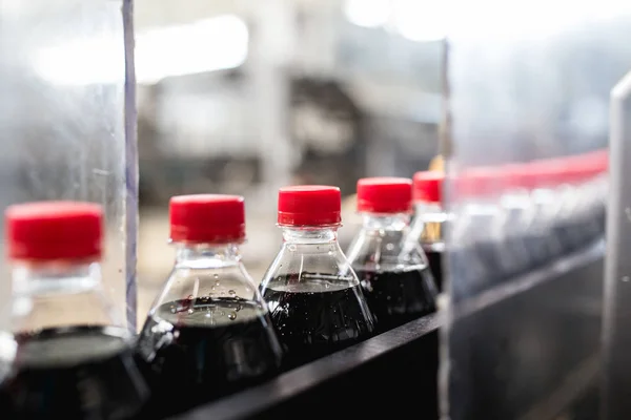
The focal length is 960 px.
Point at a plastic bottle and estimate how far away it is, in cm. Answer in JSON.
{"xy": [207, 312], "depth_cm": 38.4}
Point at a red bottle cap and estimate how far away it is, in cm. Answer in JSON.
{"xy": [54, 230], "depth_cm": 30.9}
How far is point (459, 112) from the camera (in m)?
0.398
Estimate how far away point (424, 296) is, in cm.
46.1
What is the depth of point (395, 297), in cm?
45.2
